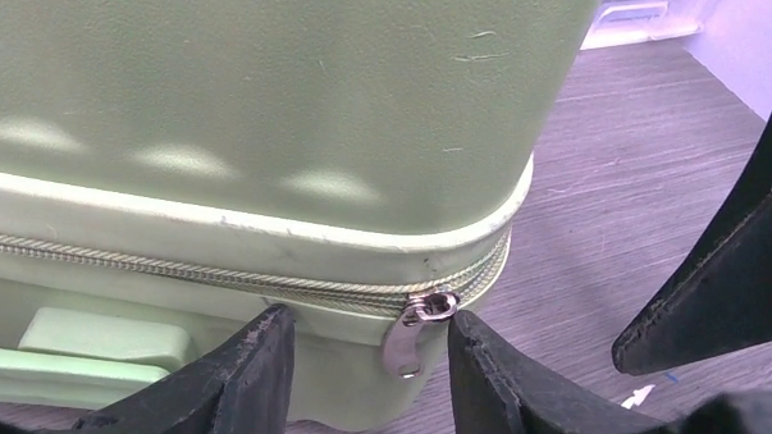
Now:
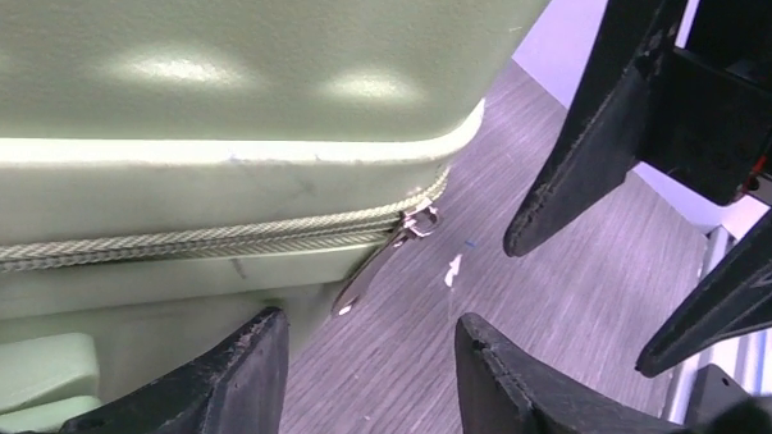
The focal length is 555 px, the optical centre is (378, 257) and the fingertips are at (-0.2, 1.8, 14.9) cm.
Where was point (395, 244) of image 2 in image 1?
[405, 323]
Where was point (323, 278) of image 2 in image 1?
[360, 339]
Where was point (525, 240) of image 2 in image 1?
[633, 355]
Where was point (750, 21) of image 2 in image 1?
out of view
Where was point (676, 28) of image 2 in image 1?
out of view
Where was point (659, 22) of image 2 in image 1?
out of view
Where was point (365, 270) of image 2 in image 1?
[389, 340]
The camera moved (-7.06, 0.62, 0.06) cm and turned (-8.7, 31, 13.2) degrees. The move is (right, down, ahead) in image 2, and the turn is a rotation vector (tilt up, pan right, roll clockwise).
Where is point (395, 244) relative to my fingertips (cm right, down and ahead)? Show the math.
Match in image 1: (405, 323)
Lens distortion: small
Corrected for the turn = (405, 323) rotated by (8.7, -31, -13.2) degrees = (90, 269)
Parallax in x = 90 - 395 = -305 px
Pixels from centre = 90 - 378 = -288 px
Depth = (focal length * move right - pixels from centre * move ahead) / parallax = (555 * (-7.06) - (-288) * 0.06) / (-305) = (-3918.3 - (-17.28)) / (-305) = -3901.02 / (-305) = 12.8 cm
Right of the camera = (x - centre x) * depth / focal length = (395 - 378) * 12.8 / 555 = 0.4 cm
Down from the camera = (y - centre y) * depth / focal length = (244 - 257) * 12.8 / 555 = -0.3 cm
From the fingertips = (right, down, depth) - fingertips = (0.4, -0.3, 12.8) - (-0.2, 1.8, 14.9) = (0.6, -2.1, -2.1) cm
Between the fingers? no
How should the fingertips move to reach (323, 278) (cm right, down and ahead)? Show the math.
Match in image 1: (360, 339)
Lens distortion: small
Corrected for the turn = (360, 339) rotated by (8.7, -31, -13.2) degrees = (39, 301)
Parallax in x = 39 - 323 = -284 px
Pixels from centre = 39 - 378 = -339 px
Depth = (focal length * move right - pixels from centre * move ahead) / parallax = (555 * (-7.06) - (-339) * 0.06) / (-284) = (-3918.3 - (-20.34)) / (-284) = -3897.96 / (-284) = 13.7 cm
Right of the camera = (x - centre x) * depth / focal length = (323 - 378) * 13.7 / 555 = -1.4 cm
Down from the camera = (y - centre y) * depth / focal length = (278 - 257) * 13.7 / 555 = 0.5 cm
From the fingertips = (right, down, depth) - fingertips = (-1.4, 0.5, 13.7) - (-0.2, 1.8, 14.9) = (-1.2, -1.3, -1.2) cm
Between the fingers? maybe
